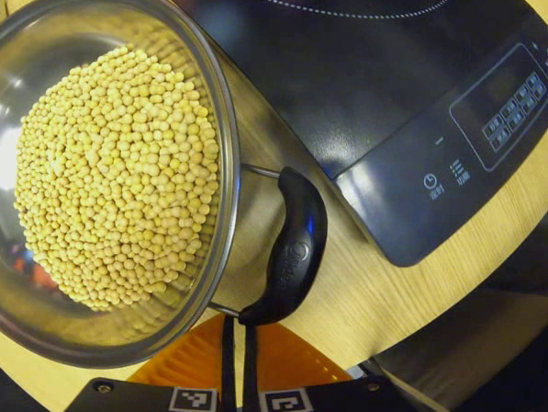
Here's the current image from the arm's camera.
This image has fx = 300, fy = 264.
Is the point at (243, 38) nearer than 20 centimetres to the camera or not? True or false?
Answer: True.
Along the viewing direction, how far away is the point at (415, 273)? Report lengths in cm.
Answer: Along the camera's viewing axis, the point at (415, 273) is 17.4 centimetres out.
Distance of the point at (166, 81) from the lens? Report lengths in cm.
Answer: The camera sees the point at (166, 81) at a depth of 15.3 centimetres.
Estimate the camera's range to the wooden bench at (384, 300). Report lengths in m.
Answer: Measured from the camera, the wooden bench at (384, 300) is 0.178 metres away.
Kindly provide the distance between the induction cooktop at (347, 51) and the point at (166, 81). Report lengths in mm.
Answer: A straight line from the induction cooktop at (347, 51) to the point at (166, 81) would be 107 millimetres long.
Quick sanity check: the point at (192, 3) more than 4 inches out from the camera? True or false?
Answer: True.
